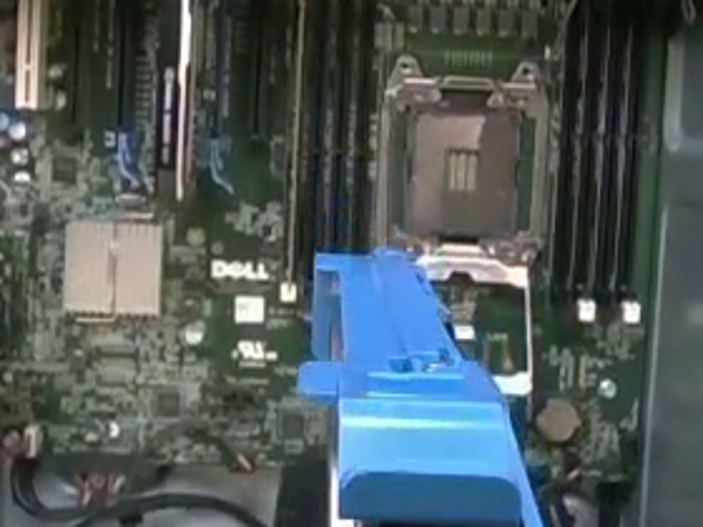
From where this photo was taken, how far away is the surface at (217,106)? about 0.450 metres
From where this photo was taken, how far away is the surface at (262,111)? about 0.451 metres
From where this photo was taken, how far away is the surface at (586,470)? about 0.485 metres
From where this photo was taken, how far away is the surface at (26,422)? about 0.467 metres
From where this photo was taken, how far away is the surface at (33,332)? about 0.461 metres
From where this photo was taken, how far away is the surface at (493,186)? about 0.463 metres
